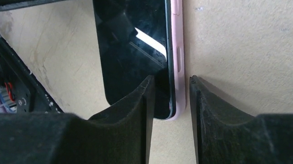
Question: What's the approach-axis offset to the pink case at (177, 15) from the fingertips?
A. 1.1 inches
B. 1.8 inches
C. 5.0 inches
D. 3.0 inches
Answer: A. 1.1 inches

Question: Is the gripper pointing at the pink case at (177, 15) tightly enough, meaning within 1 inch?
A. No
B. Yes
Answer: A. No

